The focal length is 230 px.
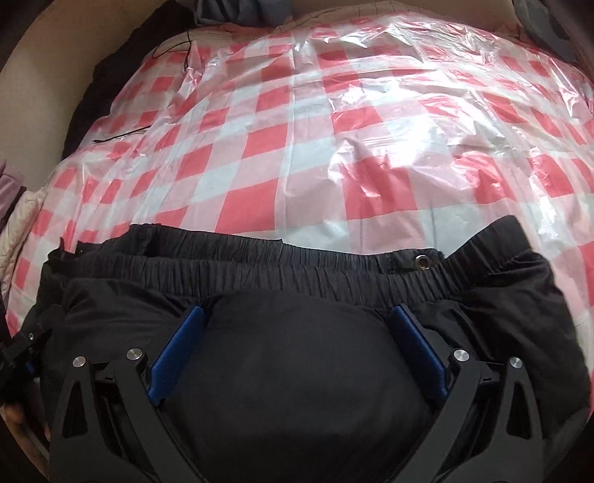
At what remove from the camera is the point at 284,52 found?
1.087 ft

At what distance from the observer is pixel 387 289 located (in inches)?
4.98

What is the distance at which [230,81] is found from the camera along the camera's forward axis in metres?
0.35

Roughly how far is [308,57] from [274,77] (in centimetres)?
7.7

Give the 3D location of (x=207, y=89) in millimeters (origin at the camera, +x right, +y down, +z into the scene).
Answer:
(-179, -308, 358)

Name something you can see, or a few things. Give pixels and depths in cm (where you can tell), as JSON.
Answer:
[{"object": "black padded garment", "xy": [297, 371]}, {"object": "red-and-white checked plastic sheet", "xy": [334, 130]}, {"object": "metal eyelet", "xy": [421, 261], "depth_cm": 13.2}, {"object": "gathered elastic hem", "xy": [260, 267]}]

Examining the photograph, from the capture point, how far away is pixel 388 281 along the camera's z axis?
0.423ft

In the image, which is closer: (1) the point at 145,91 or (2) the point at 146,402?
(2) the point at 146,402

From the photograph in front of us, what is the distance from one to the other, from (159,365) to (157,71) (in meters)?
0.62

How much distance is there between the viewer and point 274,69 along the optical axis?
0.33m

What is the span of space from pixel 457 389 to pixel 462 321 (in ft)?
0.24

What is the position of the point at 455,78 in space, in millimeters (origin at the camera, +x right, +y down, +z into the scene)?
(227, -234, 198)

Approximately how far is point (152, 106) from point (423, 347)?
0.57 m

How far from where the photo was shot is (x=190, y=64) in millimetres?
365

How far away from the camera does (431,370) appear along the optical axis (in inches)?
2.45

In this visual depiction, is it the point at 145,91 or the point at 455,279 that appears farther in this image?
the point at 145,91

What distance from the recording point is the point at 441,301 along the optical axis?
0.12 m

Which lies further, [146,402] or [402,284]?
[402,284]
